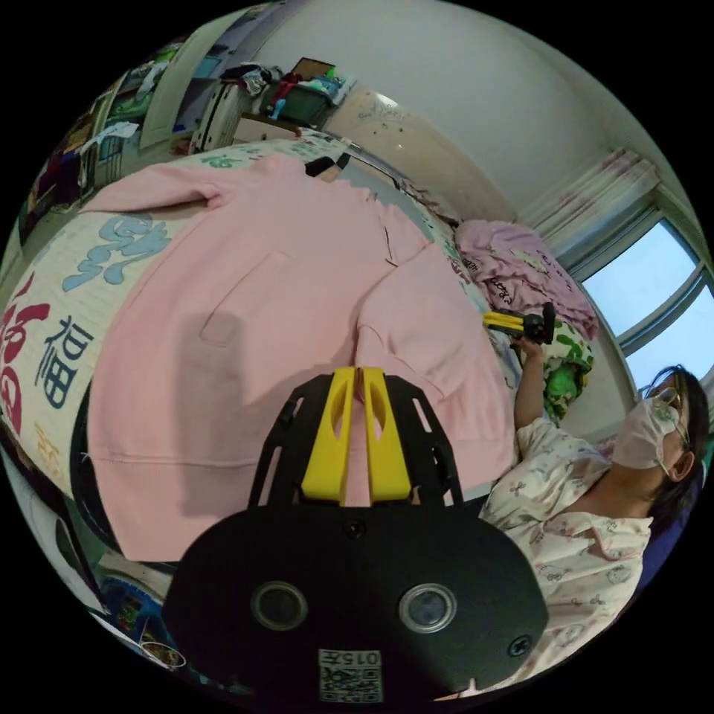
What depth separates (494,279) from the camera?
0.910 meters

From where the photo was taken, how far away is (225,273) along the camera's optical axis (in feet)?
0.735

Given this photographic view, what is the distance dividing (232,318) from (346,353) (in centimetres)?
14.7

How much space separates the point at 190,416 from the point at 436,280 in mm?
594

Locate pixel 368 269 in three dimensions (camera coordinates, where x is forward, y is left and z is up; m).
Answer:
(0.387, -0.019, 0.185)

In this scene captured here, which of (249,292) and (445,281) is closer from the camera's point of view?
(249,292)

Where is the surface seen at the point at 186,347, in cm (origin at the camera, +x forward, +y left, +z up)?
(16.4, 17.0, 1.6)

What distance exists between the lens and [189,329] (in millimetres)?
172

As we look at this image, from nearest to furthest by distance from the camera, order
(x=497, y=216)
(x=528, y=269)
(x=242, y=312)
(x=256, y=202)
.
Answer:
(x=242, y=312), (x=256, y=202), (x=528, y=269), (x=497, y=216)

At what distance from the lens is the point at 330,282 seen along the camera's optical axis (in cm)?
31.4

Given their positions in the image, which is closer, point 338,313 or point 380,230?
point 338,313

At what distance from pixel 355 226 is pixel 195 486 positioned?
562 mm

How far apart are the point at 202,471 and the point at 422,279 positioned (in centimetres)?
53.9

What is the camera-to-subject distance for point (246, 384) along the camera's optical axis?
0.612 ft

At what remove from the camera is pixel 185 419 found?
0.141m

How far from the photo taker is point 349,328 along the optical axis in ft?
0.967

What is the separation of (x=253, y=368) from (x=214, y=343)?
5.0 centimetres

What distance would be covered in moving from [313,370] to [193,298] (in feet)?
0.545

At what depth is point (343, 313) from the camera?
0.299m

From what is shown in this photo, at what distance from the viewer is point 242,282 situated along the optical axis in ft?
0.756

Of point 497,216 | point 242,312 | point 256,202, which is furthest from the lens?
point 497,216

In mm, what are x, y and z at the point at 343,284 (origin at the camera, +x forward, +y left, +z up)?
(329, 25, 131)

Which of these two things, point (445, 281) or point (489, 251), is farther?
point (489, 251)
